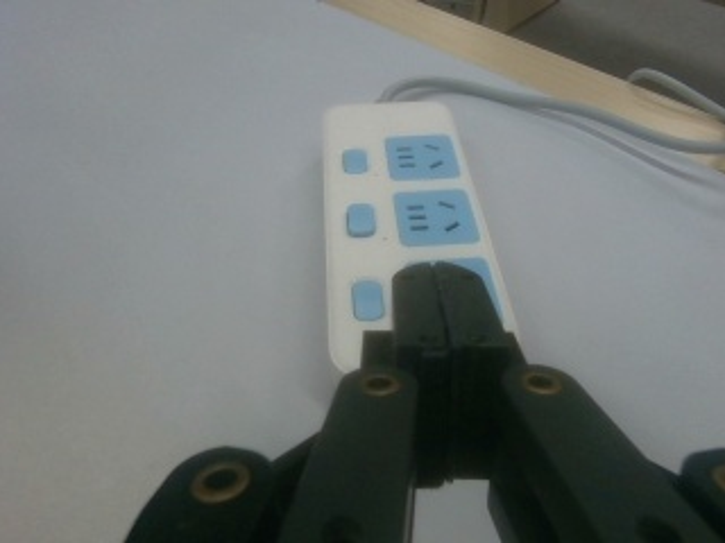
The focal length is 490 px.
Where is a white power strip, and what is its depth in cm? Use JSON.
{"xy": [404, 216], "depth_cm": 21.9}
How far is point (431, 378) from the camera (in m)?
0.08
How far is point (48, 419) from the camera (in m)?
0.19
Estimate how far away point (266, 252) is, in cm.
24.3
